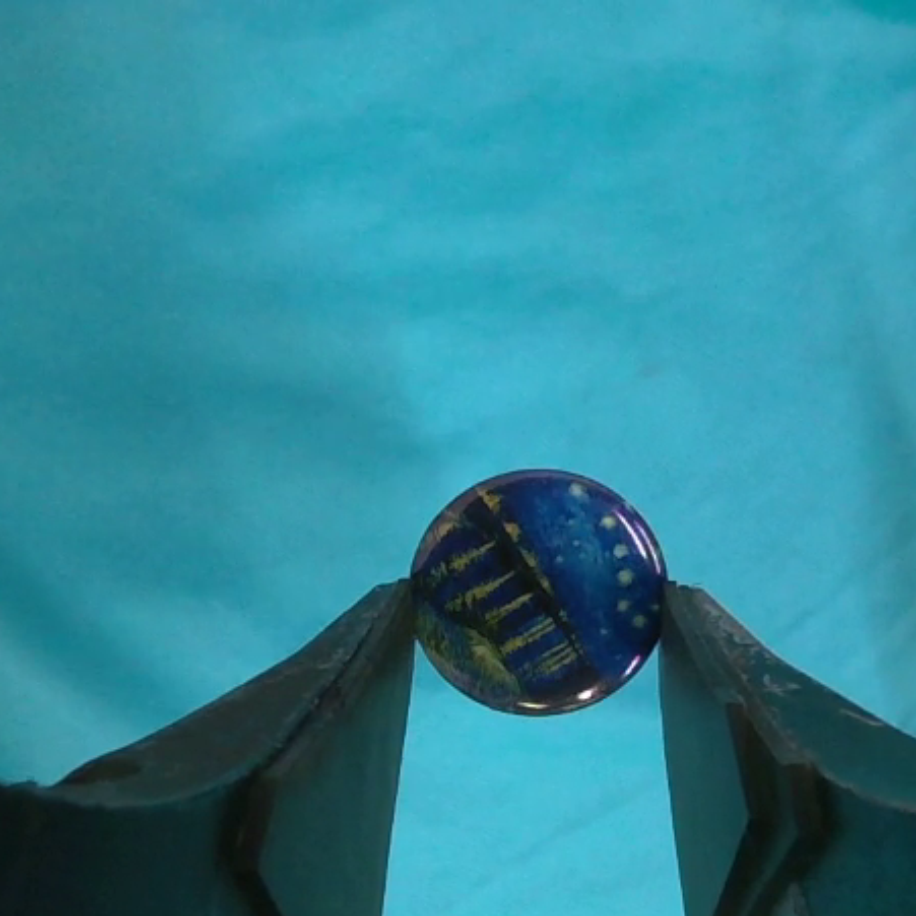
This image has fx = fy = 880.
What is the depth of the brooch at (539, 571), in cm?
14.7
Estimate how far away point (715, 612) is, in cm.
12.7
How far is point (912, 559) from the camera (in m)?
0.310
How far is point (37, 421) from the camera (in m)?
0.222
